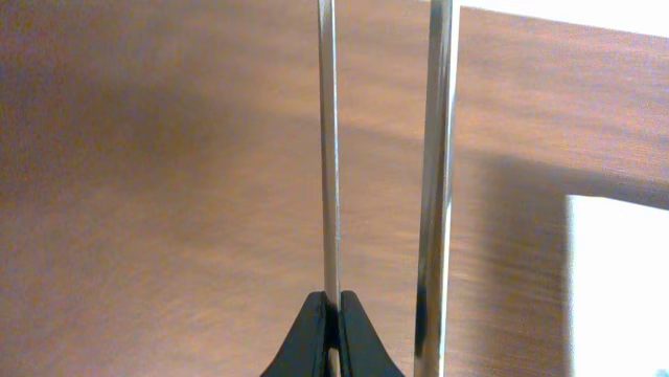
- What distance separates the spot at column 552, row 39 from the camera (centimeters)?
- 29.2 centimeters, roughly.
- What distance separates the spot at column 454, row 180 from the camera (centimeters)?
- 25.2 centimeters, roughly.
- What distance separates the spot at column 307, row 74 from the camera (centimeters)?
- 28.2 centimeters, roughly.
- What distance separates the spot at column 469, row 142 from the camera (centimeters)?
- 26.2 centimeters, roughly.
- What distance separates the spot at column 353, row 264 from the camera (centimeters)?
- 23.2 centimeters, roughly.
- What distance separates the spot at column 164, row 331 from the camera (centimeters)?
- 21.9 centimeters, roughly.
